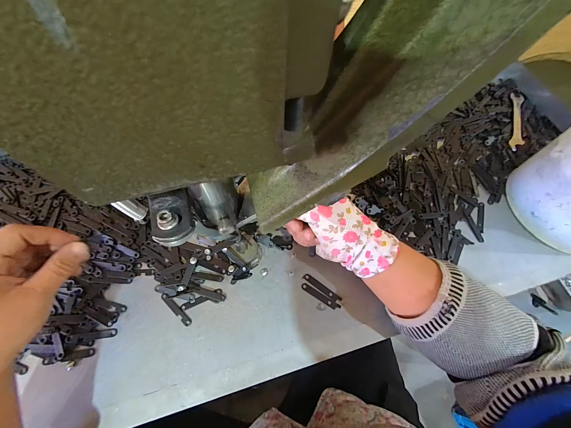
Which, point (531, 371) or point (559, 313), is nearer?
point (531, 371)

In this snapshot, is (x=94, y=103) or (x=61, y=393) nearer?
(x=94, y=103)

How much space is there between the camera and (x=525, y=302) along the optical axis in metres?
0.57

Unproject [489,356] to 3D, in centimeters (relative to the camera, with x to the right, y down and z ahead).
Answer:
(19.2, 13.5, 22.9)

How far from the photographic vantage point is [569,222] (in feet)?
1.03

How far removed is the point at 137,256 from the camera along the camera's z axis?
1.044 ft

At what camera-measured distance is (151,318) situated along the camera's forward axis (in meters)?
0.29

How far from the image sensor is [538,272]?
1.106 feet

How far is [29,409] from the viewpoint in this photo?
25.6cm

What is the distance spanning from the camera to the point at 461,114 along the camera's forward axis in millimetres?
458

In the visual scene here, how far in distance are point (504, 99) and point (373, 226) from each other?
453 mm

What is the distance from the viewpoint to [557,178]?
31.3 cm

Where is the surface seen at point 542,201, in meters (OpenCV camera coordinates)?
(0.353, -0.018, 0.334)

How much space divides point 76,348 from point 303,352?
25.9cm

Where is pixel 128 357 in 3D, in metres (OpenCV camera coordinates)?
(-0.180, 0.165, 0.279)

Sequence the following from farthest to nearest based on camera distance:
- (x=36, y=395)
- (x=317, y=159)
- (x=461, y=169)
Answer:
(x=461, y=169)
(x=36, y=395)
(x=317, y=159)

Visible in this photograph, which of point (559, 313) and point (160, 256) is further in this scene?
point (559, 313)

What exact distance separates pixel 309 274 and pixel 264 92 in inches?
10.97

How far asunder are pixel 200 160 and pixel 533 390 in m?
0.32

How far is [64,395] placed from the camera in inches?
10.31

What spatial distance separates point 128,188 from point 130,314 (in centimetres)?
27.7

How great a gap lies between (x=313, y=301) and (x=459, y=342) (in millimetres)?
152

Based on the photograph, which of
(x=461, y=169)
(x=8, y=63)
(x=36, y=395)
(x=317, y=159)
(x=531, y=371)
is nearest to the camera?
(x=8, y=63)
